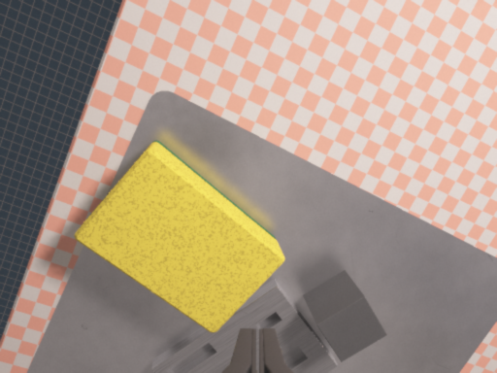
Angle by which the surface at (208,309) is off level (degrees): 0
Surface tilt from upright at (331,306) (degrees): 0
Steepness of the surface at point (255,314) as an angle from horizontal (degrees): 0
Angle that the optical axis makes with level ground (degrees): 73
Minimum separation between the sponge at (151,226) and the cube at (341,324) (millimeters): 47
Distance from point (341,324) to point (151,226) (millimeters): 143
